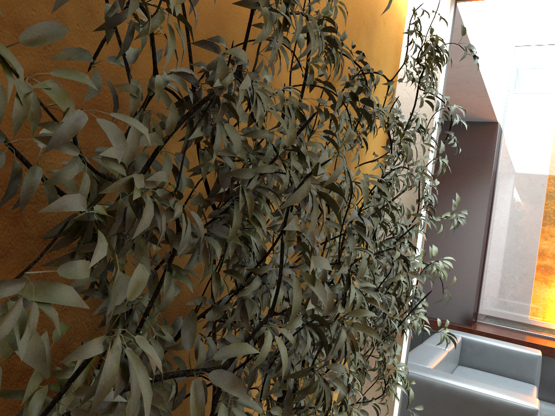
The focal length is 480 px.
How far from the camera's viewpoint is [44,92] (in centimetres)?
95

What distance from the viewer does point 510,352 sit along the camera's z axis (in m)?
4.44

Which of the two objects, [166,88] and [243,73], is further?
[243,73]

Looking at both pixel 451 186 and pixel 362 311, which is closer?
pixel 362 311

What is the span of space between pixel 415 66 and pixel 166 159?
2.36 meters

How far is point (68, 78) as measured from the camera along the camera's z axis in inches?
27.6

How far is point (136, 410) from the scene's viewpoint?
0.72 m

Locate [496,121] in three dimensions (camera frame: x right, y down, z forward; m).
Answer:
(2.54, -1.00, 5.57)

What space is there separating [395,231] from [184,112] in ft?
4.89

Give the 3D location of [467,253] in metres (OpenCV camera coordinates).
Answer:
(2.22, 0.53, 5.62)

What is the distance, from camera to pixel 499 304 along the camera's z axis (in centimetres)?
584

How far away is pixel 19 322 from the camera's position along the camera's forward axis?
484 millimetres

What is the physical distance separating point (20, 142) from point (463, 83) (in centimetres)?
423

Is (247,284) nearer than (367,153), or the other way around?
(247,284)

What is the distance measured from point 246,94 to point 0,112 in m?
0.50

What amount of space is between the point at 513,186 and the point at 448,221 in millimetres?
951

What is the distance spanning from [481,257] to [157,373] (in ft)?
17.3

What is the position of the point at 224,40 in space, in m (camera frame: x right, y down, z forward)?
(-0.12, -0.37, 1.05)

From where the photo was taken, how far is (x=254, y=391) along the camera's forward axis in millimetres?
1829

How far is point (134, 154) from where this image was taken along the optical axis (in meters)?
0.73

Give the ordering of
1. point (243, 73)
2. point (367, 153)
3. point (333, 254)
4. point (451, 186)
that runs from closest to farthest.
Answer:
point (243, 73) < point (333, 254) < point (367, 153) < point (451, 186)

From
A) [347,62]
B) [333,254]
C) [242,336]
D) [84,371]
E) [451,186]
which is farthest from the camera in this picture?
[451,186]

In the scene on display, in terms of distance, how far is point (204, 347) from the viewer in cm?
102
